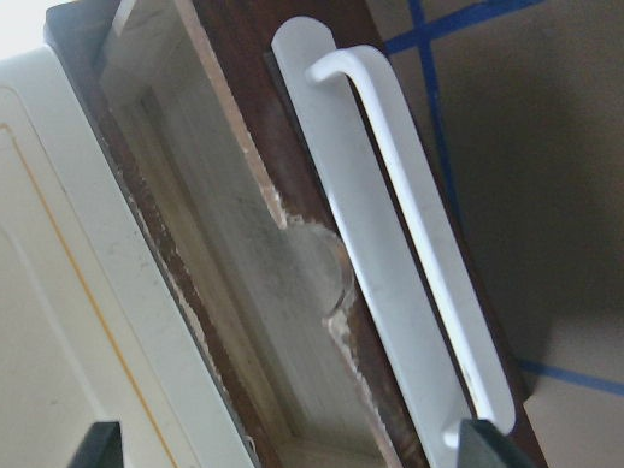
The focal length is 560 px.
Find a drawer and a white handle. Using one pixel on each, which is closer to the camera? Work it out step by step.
Drawer: pixel (304, 421), depth ≈ 41.4 cm
White handle: pixel (312, 66), depth ≈ 21.1 cm
Depths: 21.1 < 41.4
Closer: white handle
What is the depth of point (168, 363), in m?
0.305
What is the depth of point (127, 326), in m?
0.300
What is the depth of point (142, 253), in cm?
30.6
